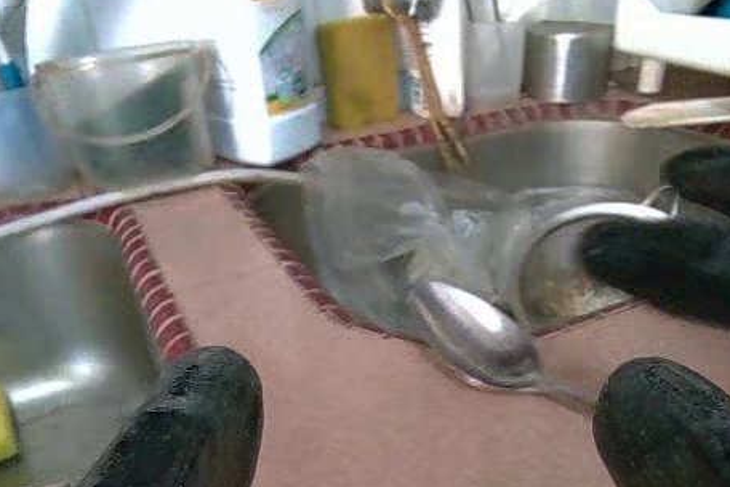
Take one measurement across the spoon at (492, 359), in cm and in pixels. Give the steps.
Physical span ≈ 3.1 cm
Edge pixels: (468, 384), (522, 329)
Span in the image = √((522 - 468)² + (384 - 329)²) = 77 px
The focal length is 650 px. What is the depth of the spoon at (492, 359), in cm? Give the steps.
Distance from the camera = focal length × physical span / span in the image = 650 × 3.1 / 77 = 26.2 cm
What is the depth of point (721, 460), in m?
0.07
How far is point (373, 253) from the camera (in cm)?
54.1
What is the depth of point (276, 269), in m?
0.36
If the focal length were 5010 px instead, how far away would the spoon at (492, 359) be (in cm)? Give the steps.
Distance from the camera = focal length × physical span / span in the image = 5010 × 3.1 / 77 = 201.7 cm
